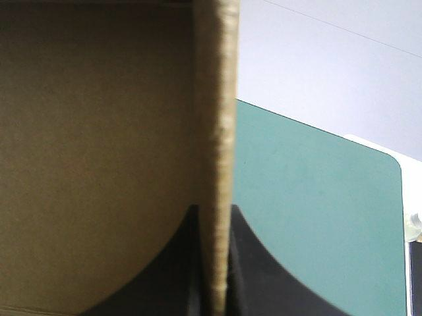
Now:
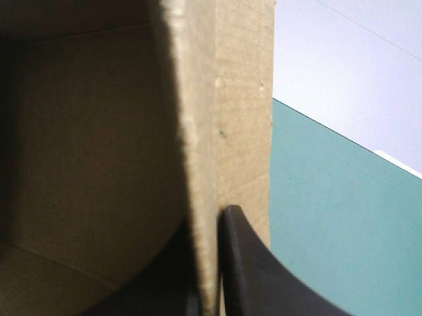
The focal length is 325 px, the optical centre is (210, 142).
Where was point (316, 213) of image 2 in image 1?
[272, 190]
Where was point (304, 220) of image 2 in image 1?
[261, 198]
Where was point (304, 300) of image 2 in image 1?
on the gripper
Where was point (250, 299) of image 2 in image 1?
on the gripper
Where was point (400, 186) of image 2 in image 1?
[354, 157]
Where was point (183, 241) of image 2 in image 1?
on the gripper
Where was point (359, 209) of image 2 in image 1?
[313, 182]
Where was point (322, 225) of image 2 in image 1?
[279, 200]
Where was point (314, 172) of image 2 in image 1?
[268, 154]
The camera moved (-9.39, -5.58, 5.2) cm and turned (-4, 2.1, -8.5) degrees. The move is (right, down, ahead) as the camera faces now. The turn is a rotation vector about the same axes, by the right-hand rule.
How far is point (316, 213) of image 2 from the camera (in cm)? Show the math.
Match in image 1: (272, 190)
Lens distortion: small
With the camera's turn undone = (272, 190) rotated by (4, -2.1, 8.5) degrees = (253, 174)
Disparity in x = 253 - 316 = -63 px
Pixels from centre = 253 - 210 = 43 px
Depth = (focal length · move right - pixels from centre · move ahead) / disparity = (325 · (-9.39) - 43 · 5.2) / (-63) = (-3051.75 - 223.6) / (-63) = -3275.35 / (-63) = 52.0 cm
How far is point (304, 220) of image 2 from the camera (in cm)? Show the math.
Match in image 1: (261, 198)
Lens distortion: small
With the camera's turn undone = (261, 198) rotated by (4, -2.1, 8.5) degrees = (241, 181)
Disparity in x = 241 - 304 = -63 px
Pixels from centre = 241 - 210 = 31 px
Depth = (focal length · move right - pixels from centre · move ahead) / disparity = (325 · (-9.39) - 31 · 5.2) / (-63) = (-3051.75 - 161.2) / (-63) = -3212.95 / (-63) = 51.0 cm
